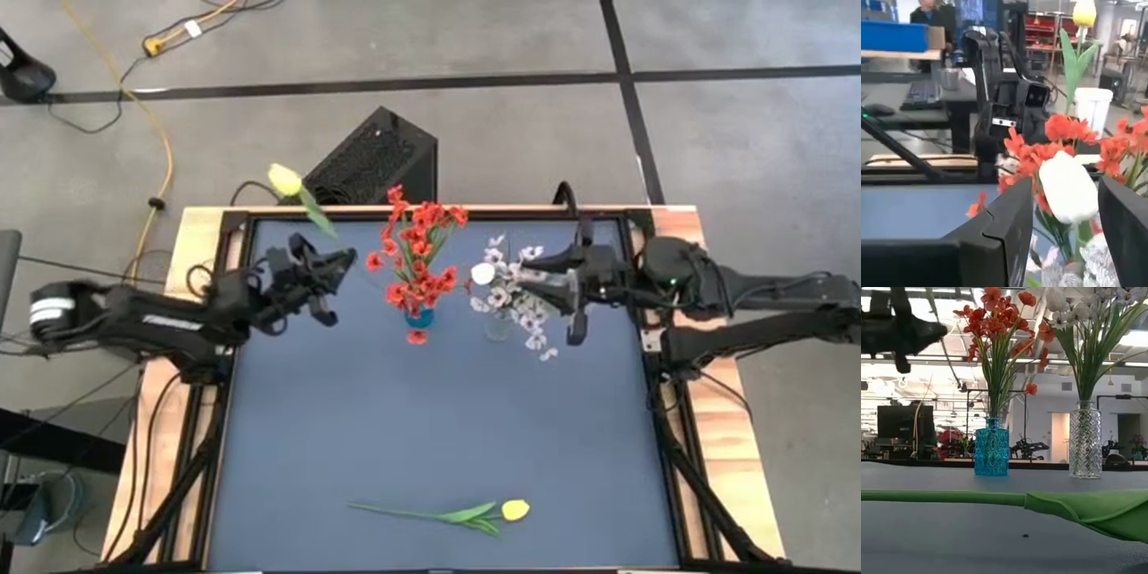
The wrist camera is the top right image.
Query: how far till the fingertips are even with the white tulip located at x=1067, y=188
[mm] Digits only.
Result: 51
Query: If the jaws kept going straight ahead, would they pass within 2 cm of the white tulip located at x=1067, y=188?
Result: No.
